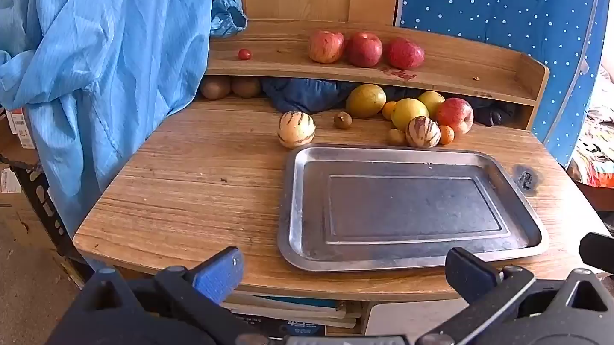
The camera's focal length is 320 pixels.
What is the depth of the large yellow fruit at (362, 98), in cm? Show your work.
Actual size ~ 5.5 cm
Endpoints: (353, 89), (377, 113)
Size in the image = sqrt((377 - 353)**2 + (113 - 89)**2) = 34 px
Distance = focal length * actual size / size in the image = 320 * 5.5 / 34 = 51.8 cm
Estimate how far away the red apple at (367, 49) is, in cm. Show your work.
Actual size ~ 6.3 cm
Endpoints: (346, 49), (382, 49)
Size in the image = 382 - 346 = 36 px
Distance = focal length * actual size / size in the image = 320 * 6.3 / 36 = 56.0 cm
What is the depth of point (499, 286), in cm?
8.4
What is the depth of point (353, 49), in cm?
52.9
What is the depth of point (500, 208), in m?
0.37
